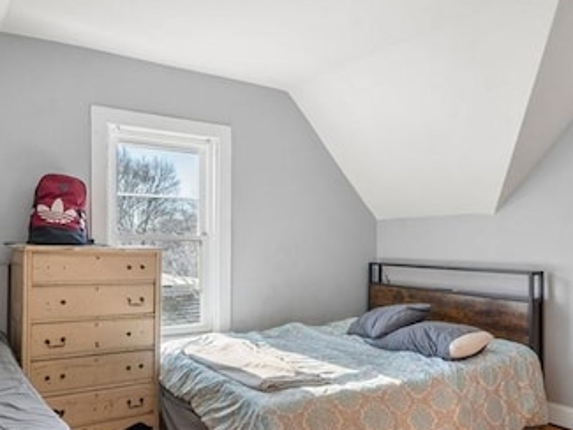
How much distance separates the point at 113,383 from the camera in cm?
299

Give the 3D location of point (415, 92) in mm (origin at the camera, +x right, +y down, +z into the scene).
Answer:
(834, -778, 3548)

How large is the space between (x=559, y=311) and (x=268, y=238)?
2084mm

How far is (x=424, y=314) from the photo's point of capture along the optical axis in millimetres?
3565

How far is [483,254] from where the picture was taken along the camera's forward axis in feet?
12.4

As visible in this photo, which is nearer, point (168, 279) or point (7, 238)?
point (7, 238)

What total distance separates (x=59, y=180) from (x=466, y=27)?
2.40 m

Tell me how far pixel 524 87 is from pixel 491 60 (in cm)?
23

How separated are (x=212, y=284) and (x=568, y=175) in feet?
8.11

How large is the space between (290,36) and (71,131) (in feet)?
4.80

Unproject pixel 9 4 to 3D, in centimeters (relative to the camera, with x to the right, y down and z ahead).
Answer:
(-141, -106, 291)

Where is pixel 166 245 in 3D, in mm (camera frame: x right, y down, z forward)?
(-837, 228, 3806)

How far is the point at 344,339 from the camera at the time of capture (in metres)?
3.58

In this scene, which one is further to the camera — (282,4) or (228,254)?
(228,254)

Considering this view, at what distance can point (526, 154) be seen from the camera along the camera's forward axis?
3.38m

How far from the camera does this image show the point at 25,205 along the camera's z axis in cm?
328

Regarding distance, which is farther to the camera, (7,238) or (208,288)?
(208,288)

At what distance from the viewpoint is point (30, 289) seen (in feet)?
9.22

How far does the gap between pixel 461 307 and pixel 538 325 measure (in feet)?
1.80

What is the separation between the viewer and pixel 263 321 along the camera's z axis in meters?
4.10

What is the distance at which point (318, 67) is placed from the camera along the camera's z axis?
3823 mm
